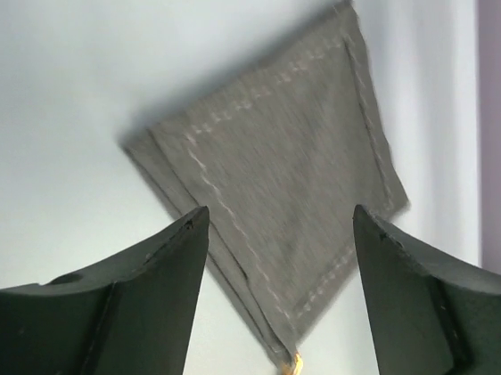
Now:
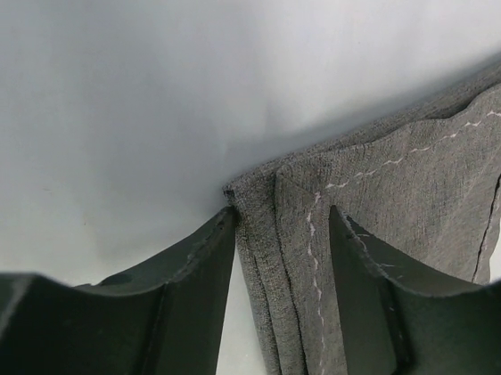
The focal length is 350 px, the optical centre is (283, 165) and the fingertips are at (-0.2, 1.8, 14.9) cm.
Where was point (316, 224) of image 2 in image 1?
[203, 162]
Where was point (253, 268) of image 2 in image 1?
[162, 195]
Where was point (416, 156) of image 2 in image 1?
[264, 100]
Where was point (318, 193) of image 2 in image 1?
[192, 138]
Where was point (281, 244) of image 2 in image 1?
[179, 177]
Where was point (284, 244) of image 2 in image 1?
[182, 177]
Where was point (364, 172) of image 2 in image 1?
[222, 118]
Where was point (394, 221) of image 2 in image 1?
[275, 151]
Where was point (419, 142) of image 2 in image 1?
[256, 89]
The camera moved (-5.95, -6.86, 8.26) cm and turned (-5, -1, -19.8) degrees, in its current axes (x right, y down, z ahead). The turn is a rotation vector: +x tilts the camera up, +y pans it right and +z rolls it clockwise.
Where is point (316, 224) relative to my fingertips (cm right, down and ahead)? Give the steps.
Match in image 1: (203, 162)
Lens distortion: small
Without the rotation = (203, 162) rotated by (5, 1, 19.8) degrees = (220, 106)
Disparity in y = 106 − 224 = -118 px
Pixels from centre = 106 − 165 = -59 px
Depth = (focal length × move down − pixels from centre × move ahead) ÷ disparity = (350 × (-6.86) − (-59) × 8.26) ÷ (-118) = (-2401 − (-487.34)) ÷ (-118) = -1913.66 ÷ (-118) = 16.2 cm
Right of the camera = (x − centre x) × depth ÷ focal length = (316 − 283) × 16.2 ÷ 350 = 1.5 cm
Down from the camera = (y − centre y) × depth ÷ focal length = (224 − 165) × 16.2 ÷ 350 = 2.7 cm
Offset = (right, down, depth) − fingertips = (1.5, 2.7, 16.2) − (-0.2, 1.8, 14.9) = (1.7, 0.9, 1.3) cm
Between the fingers? maybe
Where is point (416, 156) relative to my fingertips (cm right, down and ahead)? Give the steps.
Match in image 1: (264, 100)
Lens distortion: small
Without the rotation = (264, 100) rotated by (5, 1, 19.8) degrees = (299, 67)
Disparity in x = 299 − 416 = -117 px
Pixels from centre = 299 − 283 = 16 px
Depth = (focal length × move right − pixels from centre × move ahead) ÷ disparity = (350 × (-5.95) − 16 × 8.26) ÷ (-117) = (-2082.5 − 132.16) ÷ (-117) = -2214.66 ÷ (-117) = 18.9 cm
Right of the camera = (x − centre x) × depth ÷ focal length = (416 − 283) × 18.9 ÷ 350 = 7.2 cm
Down from the camera = (y − centre y) × depth ÷ focal length = (156 − 165) × 18.9 ÷ 350 = -0.5 cm
Offset = (right, down, depth) − fingertips = (7.2, -0.5, 18.9) − (-0.2, 1.8, 14.9) = (7.4, -2.3, 4.0) cm
Between the fingers? no
